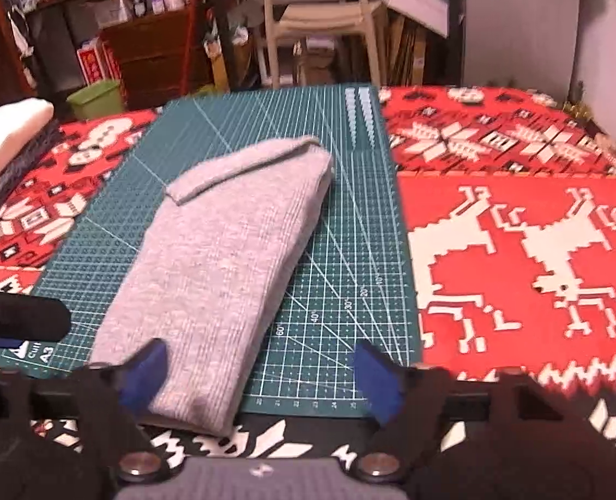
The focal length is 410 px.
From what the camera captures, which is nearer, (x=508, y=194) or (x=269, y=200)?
(x=269, y=200)

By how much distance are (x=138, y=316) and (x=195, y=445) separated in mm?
81

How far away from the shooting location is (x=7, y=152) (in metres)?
0.403

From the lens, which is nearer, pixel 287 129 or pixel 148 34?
pixel 287 129

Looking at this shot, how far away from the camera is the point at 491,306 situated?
0.795 feet

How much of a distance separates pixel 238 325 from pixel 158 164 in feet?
0.864

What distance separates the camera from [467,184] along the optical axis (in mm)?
338

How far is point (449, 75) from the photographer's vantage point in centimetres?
149.0

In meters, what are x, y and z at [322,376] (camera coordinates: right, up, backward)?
(0.009, -0.070, -0.217)

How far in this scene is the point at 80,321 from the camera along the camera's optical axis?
10.06 inches

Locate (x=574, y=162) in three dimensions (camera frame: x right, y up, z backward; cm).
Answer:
(28.5, 9.0, -35.4)

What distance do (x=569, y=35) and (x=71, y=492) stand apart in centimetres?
181.1

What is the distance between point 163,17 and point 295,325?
174.8cm

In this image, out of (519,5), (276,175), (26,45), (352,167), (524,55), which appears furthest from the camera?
(26,45)

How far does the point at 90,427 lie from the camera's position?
5.8cm

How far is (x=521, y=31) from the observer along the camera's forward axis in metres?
1.229

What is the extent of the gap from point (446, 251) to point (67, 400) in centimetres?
26.2

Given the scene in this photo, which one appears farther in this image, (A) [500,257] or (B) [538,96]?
(B) [538,96]

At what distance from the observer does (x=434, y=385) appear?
0.269 feet

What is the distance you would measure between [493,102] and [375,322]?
14.83 inches

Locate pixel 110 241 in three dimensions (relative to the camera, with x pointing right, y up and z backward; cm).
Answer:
(-17.0, 0.8, -32.1)

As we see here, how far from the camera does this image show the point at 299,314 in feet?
0.818

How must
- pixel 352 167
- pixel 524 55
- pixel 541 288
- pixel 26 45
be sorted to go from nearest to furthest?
1. pixel 541 288
2. pixel 352 167
3. pixel 524 55
4. pixel 26 45
